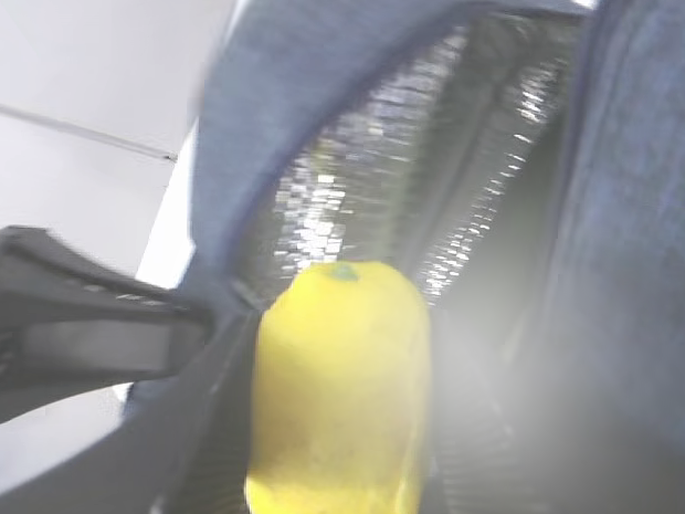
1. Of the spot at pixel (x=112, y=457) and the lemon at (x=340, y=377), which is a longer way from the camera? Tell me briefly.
The lemon at (x=340, y=377), I'd say.
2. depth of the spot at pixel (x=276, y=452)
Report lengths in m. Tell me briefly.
I'd say 0.103 metres.
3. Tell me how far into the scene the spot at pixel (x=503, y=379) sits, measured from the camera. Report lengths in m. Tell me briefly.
0.089 metres from the camera.
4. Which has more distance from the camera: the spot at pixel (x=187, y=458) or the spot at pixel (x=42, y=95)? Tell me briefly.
The spot at pixel (x=42, y=95) lies farther out.
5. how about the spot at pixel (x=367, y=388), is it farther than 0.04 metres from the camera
Yes.
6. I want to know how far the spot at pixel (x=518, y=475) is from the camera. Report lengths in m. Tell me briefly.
Close to 0.068 metres.
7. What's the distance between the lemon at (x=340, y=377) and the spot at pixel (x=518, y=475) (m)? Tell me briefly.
roughly 0.039 metres
